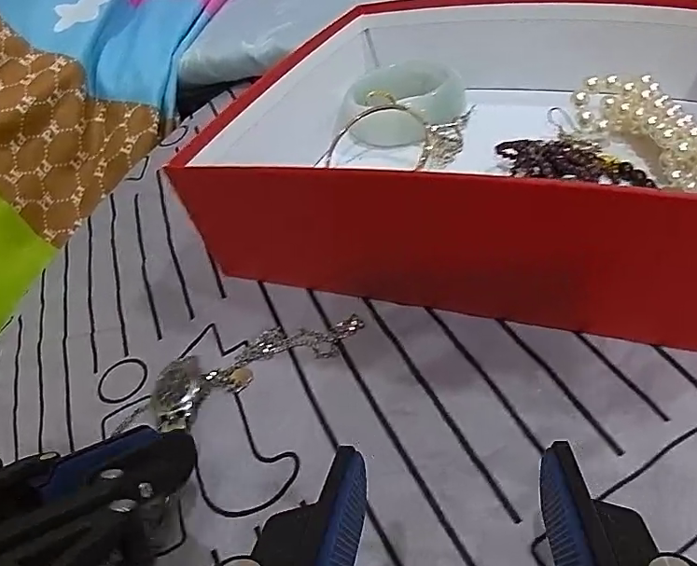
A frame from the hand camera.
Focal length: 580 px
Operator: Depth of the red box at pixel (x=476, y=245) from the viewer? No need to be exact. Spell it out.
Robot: Eighteen centimetres
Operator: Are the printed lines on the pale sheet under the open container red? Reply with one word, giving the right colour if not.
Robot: Black
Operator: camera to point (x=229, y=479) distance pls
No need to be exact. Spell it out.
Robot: Twenty centimetres
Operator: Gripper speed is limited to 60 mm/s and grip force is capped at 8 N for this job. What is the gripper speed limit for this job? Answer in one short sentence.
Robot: The gripper speed limit is 60 mm/s.
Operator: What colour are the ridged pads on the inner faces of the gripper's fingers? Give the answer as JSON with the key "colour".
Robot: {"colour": "blue"}
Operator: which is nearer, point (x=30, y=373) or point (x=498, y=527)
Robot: Point (x=498, y=527)
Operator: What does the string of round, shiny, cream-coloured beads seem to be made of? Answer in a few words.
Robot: Pearls or imitation pearls
